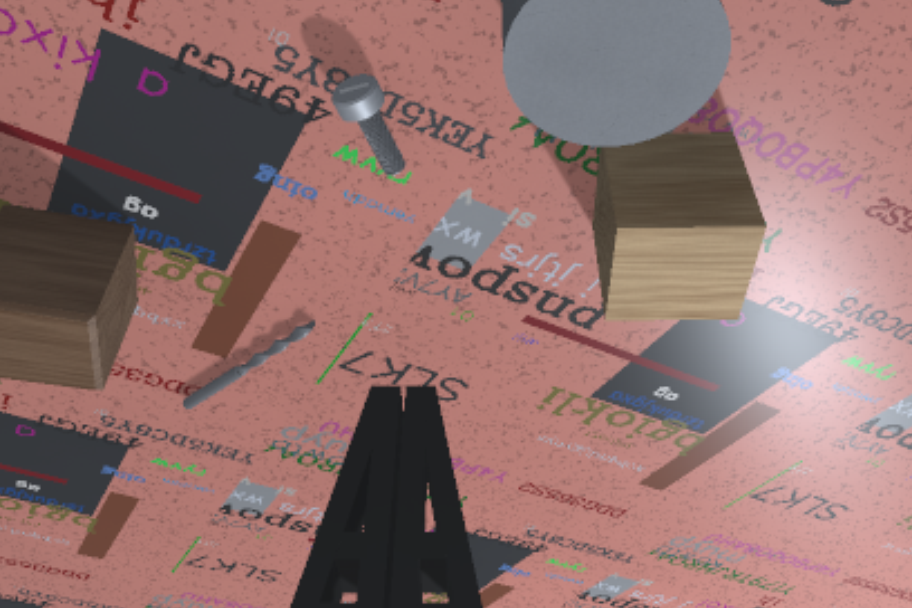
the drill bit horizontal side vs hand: left
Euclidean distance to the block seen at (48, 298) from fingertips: 4.6 inches
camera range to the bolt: 7.3 inches
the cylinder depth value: 5.9 inches
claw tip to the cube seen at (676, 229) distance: 3.0 inches
